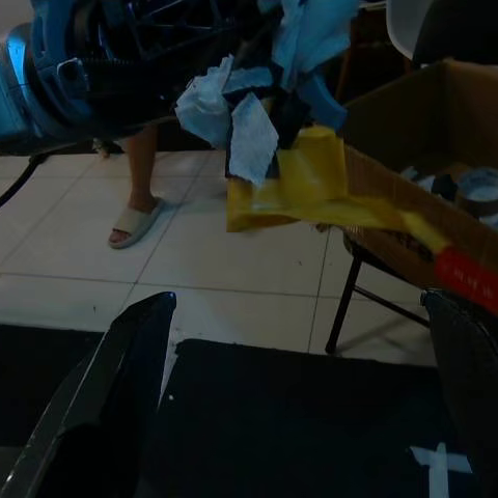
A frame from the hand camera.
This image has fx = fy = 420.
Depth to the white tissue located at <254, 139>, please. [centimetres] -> 13.6
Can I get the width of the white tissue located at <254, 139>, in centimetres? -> 1.5
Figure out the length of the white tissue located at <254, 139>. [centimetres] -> 2.6
